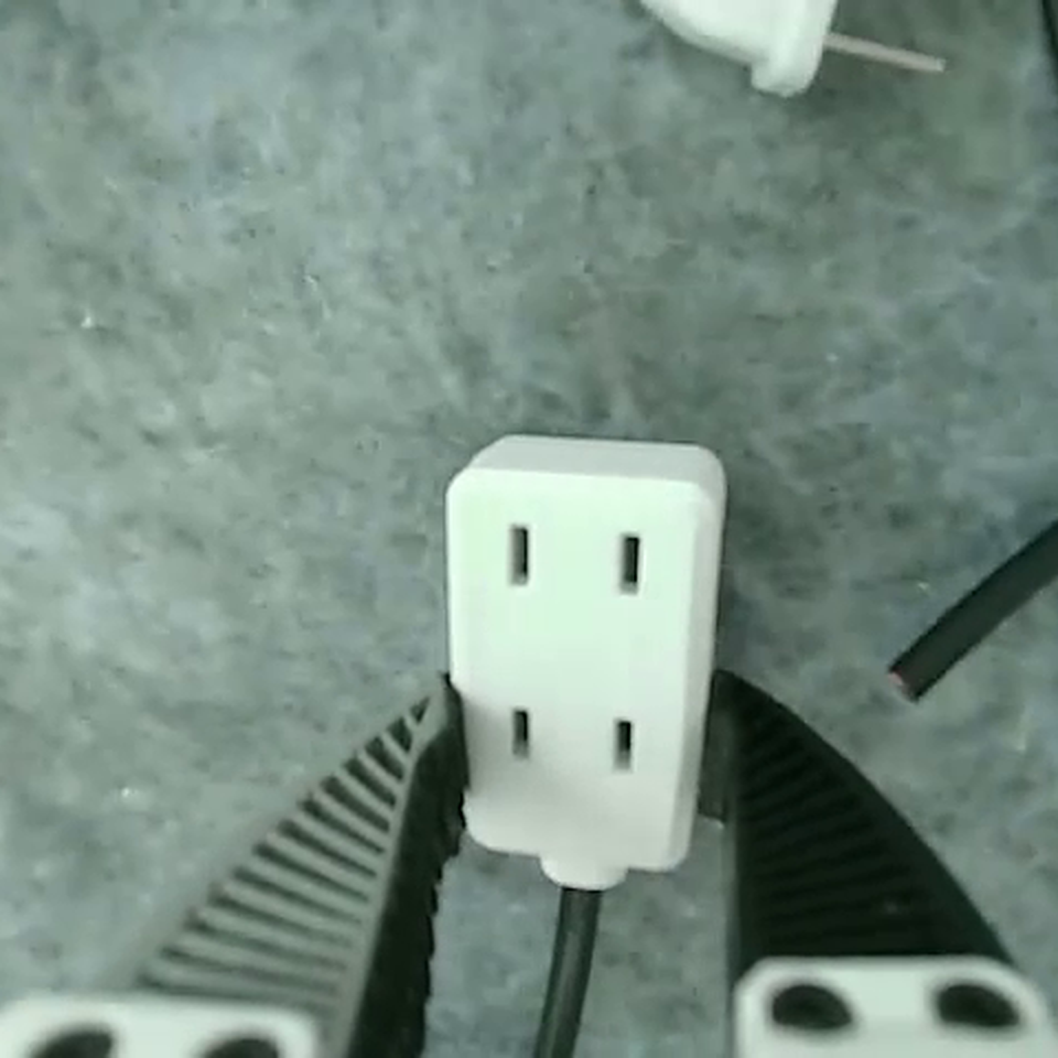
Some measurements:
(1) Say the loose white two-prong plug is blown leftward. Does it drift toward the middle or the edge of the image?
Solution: the middle
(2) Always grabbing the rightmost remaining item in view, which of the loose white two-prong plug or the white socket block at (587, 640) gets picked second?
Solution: the white socket block
